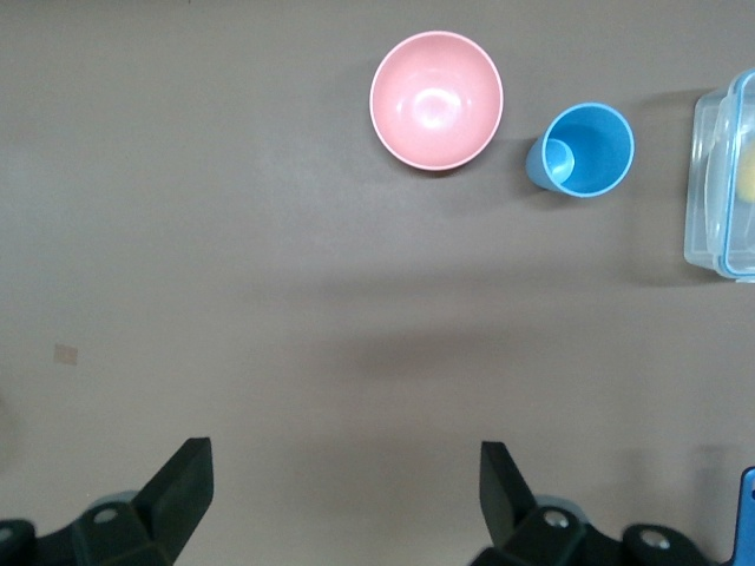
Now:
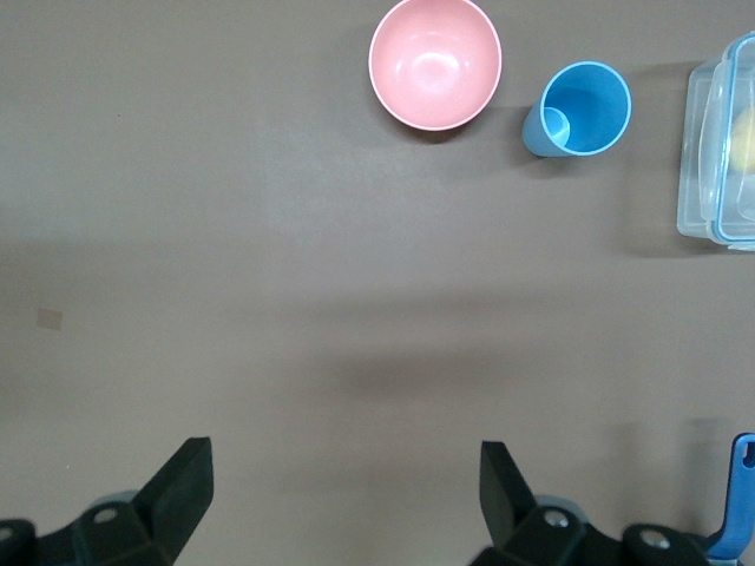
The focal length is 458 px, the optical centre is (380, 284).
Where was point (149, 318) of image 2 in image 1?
[161, 353]
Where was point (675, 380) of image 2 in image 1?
[683, 407]
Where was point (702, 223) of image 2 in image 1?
[709, 255]
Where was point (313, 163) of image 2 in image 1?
[317, 199]
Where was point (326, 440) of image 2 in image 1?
[336, 468]
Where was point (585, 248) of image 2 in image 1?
[591, 278]
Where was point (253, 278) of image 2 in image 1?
[261, 313]
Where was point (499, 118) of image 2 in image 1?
[503, 150]
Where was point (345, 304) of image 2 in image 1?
[351, 337]
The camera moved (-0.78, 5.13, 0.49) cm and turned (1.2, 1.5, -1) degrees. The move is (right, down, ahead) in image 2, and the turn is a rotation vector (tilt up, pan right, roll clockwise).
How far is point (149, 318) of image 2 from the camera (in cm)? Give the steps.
Same point in image 1: (161, 353)
Lens distortion: small
With the camera's turn undone = (161, 353) rotated by (-1.2, -1.5, 1) degrees = (144, 360)
Parallax in y = 360 − 318 = 42 px
Pixels from centre = 360 − 284 = 76 px
Depth = (focal length × move down − pixels from centre × move ahead) / parallax = (458 × 5.13 − 76 × 0.49) / 42 = (2349.54 − 37.24) / 42 = 2312.3 / 42 = 55.1 cm
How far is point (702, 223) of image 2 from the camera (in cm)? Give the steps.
Same point in image 1: (709, 255)
Lens distortion: small
With the camera's turn undone = (709, 255) rotated by (-1.2, -1.5, 1) degrees = (691, 271)
Parallax in y = 271 − 223 = 48 px
Pixels from centre = 271 − 284 = -13 px
Depth = (focal length × move down − pixels from centre × move ahead) / parallax = (458 × 5.13 − (-13) × 0.49) / 48 = (2349.54 − (-6.37)) / 48 = 2355.91 / 48 = 49.1 cm
